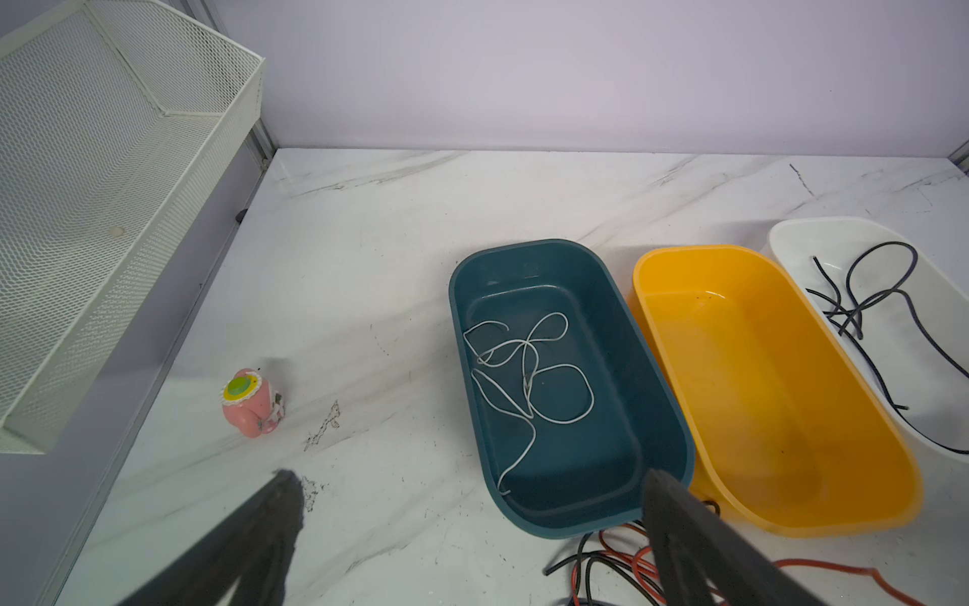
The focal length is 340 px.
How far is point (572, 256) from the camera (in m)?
0.37
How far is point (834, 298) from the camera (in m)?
0.41
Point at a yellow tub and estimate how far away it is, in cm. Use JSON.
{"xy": [805, 461], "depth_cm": 31.2}
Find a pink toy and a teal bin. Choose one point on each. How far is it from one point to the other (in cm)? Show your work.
Pink toy: pixel (254, 411), depth ≈ 28.9 cm
Teal bin: pixel (573, 487), depth ≈ 29.8 cm
Offset in the image plane ≈ 28.1 cm
Depth offset = 29.8 − 28.9 = 0.9 cm
Straight-line distance = √(offset in the image plane² + depth offset²) = √(28.1² + 0.9²) = 28.1 cm
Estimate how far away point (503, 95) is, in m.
0.52
